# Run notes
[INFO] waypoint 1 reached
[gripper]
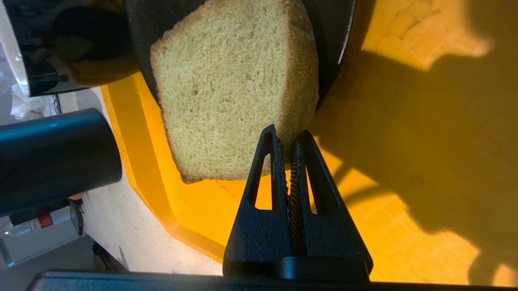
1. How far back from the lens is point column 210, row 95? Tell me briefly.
151 mm, roughly.
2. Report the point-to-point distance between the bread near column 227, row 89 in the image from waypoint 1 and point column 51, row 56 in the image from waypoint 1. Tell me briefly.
~152 mm
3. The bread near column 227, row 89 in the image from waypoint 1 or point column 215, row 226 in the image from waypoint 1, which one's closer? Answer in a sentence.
Pretty sure it's the bread near column 227, row 89 in the image from waypoint 1.
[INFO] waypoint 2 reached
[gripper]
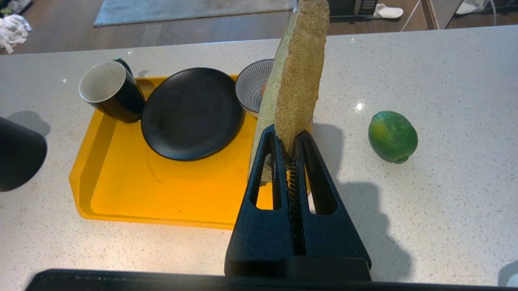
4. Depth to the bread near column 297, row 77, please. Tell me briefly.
Somewhere near 117 mm.
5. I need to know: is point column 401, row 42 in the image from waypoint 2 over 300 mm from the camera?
yes
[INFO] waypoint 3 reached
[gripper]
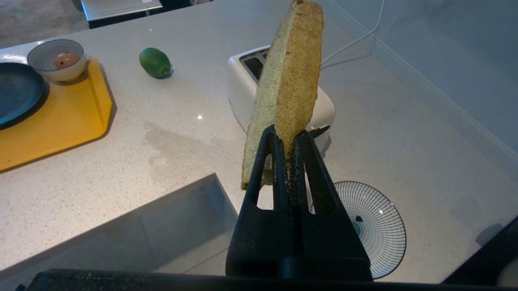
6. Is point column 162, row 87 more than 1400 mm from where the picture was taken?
no
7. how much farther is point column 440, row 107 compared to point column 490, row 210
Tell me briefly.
By about 120 mm.
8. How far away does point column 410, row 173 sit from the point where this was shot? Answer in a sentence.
Point column 410, row 173 sits about 596 mm away.
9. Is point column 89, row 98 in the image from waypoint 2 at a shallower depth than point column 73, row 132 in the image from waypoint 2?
yes
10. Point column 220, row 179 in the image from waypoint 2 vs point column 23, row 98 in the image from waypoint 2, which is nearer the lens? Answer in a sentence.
I'd say point column 220, row 179 in the image from waypoint 2.
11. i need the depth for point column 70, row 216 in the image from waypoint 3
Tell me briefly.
About 480 mm.
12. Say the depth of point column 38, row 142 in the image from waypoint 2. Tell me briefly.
Approximately 520 mm.
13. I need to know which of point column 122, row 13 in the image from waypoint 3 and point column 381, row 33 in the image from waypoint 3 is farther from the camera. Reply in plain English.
Point column 122, row 13 in the image from waypoint 3, I'd say.
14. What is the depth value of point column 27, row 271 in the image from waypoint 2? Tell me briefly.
Estimated at 439 mm.
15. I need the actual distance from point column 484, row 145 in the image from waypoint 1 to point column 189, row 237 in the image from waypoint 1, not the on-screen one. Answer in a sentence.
I'd say 272 mm.
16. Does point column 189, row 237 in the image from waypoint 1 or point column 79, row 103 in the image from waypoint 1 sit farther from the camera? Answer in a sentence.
Point column 79, row 103 in the image from waypoint 1 is more distant.
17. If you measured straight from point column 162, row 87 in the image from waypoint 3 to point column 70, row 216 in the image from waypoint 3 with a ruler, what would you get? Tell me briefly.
approx 352 mm
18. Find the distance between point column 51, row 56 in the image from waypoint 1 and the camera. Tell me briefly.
Roughly 191 mm.
